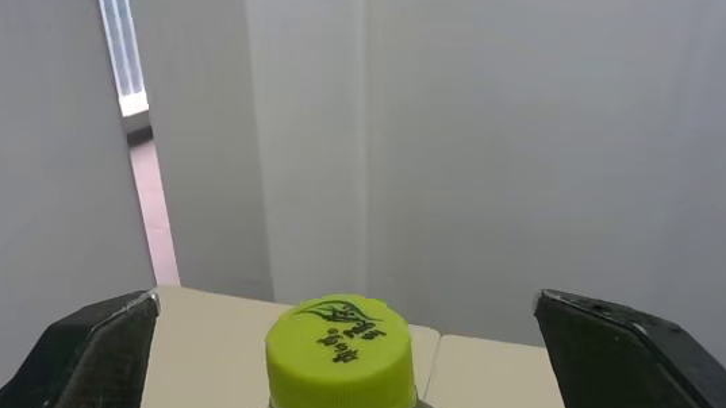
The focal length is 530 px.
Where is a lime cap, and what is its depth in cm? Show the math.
Pixel: (341, 373)
Endpoints: (269, 379), (411, 365)
Apparent size = √((411 − 269)² + (379 − 365)²) = 143 px
Real size ≈ 2.8 cm
Depth = focal length × real size / apparent size = 530 × 2.8 / 143 = 10.4 cm
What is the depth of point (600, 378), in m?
0.081
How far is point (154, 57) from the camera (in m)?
0.806
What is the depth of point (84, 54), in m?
0.764
